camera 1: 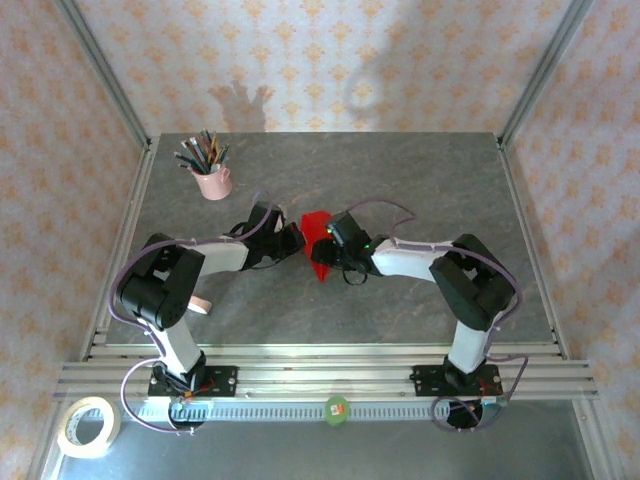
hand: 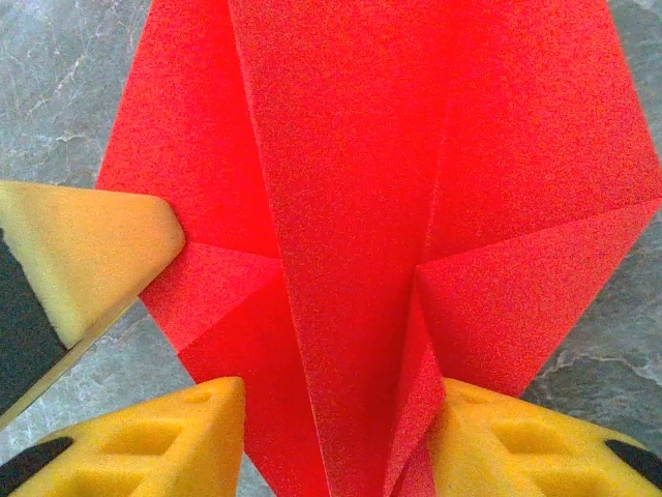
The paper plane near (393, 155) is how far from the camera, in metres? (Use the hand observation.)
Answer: It's about 0.090 m away.
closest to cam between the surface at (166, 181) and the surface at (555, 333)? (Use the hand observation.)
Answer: The surface at (555, 333) sits closer.
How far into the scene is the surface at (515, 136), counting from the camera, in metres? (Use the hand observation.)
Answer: The surface at (515, 136) sits about 0.086 m away.
